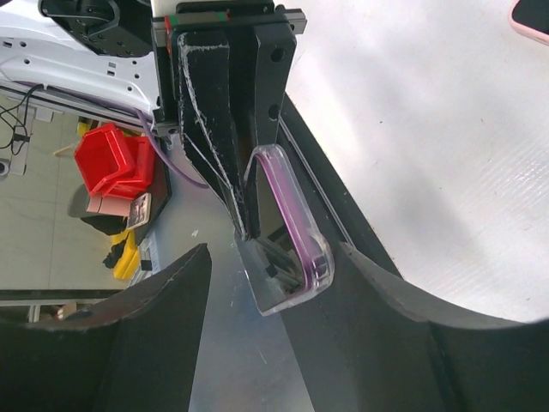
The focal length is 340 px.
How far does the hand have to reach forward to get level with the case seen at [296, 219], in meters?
0.010 meters

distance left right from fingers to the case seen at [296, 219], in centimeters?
right by 1.1 centimeters

